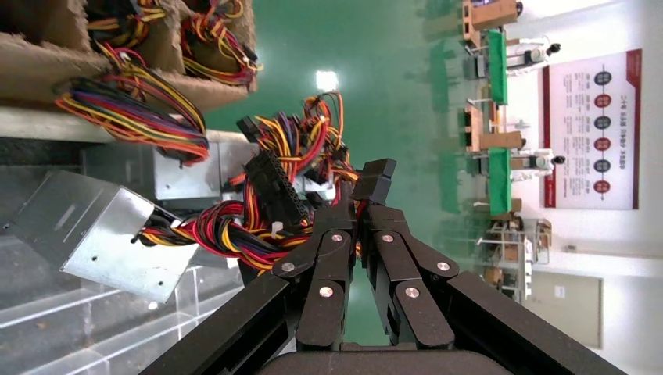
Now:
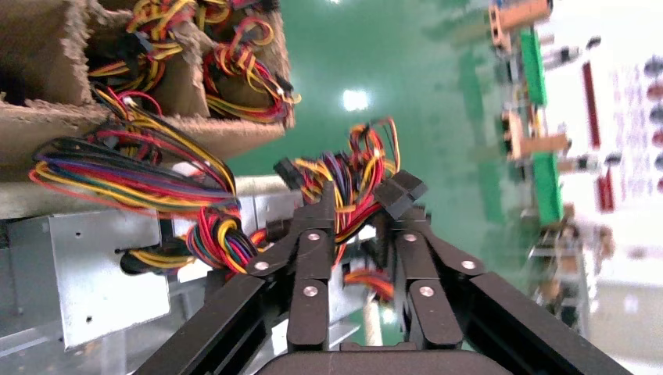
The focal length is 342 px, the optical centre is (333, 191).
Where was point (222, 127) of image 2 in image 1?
[195, 84]
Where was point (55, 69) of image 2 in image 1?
[53, 17]
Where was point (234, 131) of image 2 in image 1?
[205, 88]
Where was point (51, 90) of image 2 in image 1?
[47, 34]
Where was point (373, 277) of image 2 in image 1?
hidden
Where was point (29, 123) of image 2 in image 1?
[45, 60]
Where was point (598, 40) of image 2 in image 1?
[557, 47]
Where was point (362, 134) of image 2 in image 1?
[314, 103]
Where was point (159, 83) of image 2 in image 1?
[142, 41]
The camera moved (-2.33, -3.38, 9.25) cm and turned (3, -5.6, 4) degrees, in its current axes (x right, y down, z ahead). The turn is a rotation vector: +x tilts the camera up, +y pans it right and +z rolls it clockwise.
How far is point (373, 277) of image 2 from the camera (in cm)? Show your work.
In image 1: hidden, so can't triangulate
Estimated depth ≈ 40.4 cm
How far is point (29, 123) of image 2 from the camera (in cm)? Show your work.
In image 1: (45, 60)
Lens distortion: small
Without the rotation = (45, 60) rotated by (-3, 5.6, -4) degrees = (95, 106)
Disparity in x = 95 − 29 = 66 px
Pixels from centre = 95 − 333 = -238 px
Depth = (focal length × move right − pixels from centre × move ahead) ÷ disparity = (342 × (-2.33) − (-238) × 9.25) ÷ 66 = (-796.86 − (-2201.5)) ÷ 66 = 1404.64 ÷ 66 = 21.3 cm
